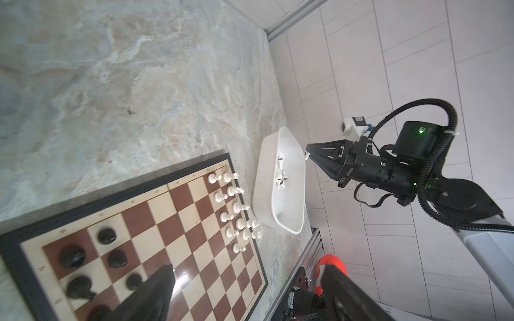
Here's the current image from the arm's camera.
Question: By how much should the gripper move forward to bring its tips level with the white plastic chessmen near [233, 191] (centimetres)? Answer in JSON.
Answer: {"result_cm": 22.7}

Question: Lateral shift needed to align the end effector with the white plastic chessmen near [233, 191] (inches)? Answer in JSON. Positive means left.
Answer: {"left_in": 1.0}

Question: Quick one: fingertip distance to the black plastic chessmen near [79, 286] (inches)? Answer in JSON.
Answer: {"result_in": 7.1}

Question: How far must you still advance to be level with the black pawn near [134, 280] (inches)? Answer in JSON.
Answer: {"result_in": 2.8}

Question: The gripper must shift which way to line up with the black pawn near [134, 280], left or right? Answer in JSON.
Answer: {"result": "left"}

